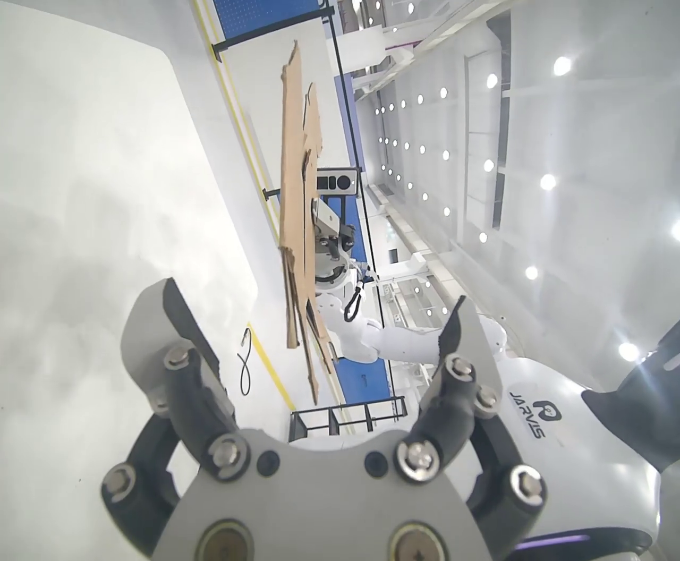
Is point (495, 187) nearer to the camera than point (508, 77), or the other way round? Point (508, 77).
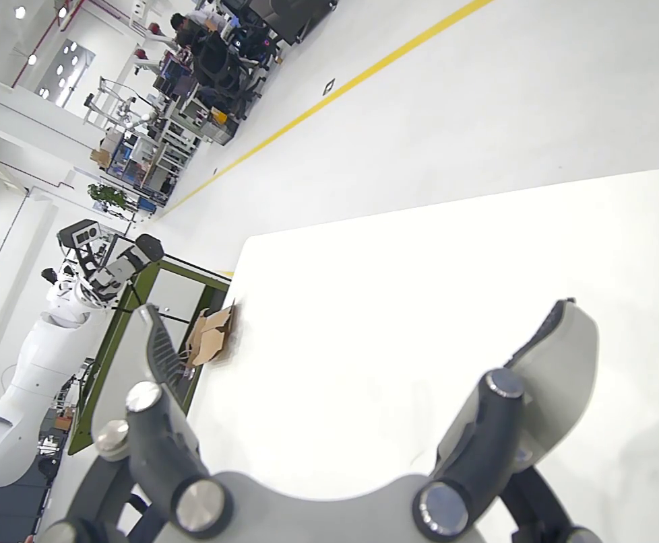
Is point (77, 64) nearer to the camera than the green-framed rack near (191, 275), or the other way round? The green-framed rack near (191, 275).
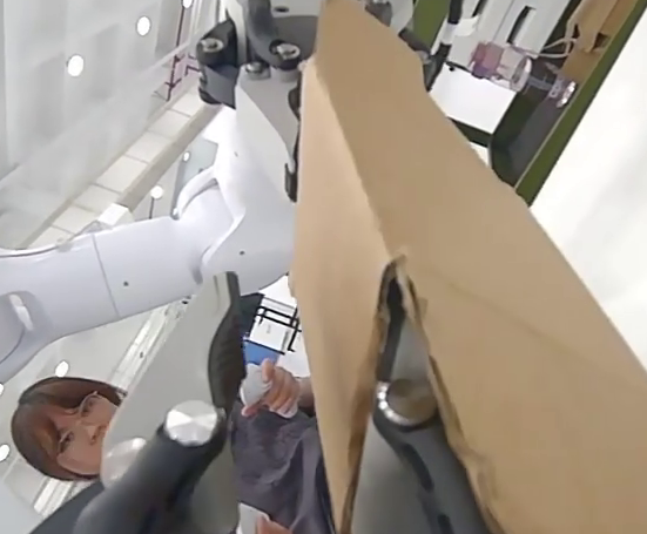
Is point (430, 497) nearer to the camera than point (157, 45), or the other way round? Point (430, 497).
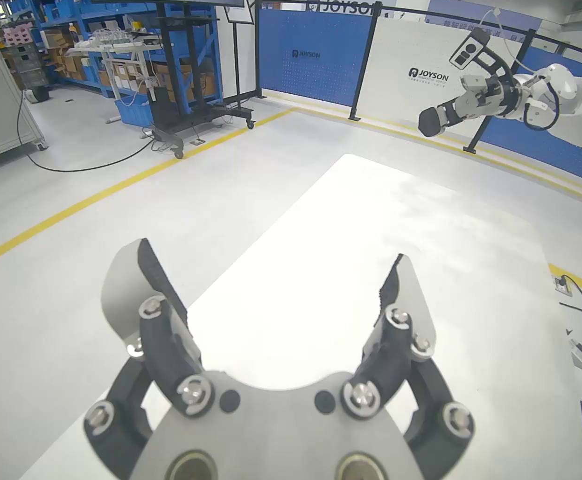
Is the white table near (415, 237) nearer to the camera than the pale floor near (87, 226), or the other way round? The white table.
